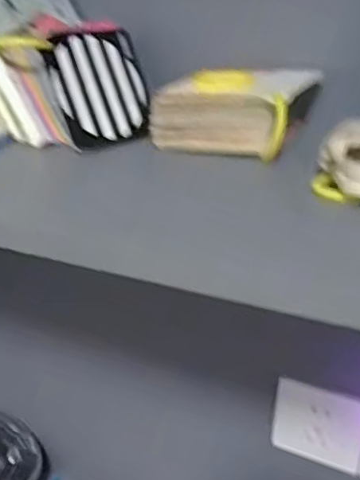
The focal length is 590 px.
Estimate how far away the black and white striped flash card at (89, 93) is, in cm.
44.6
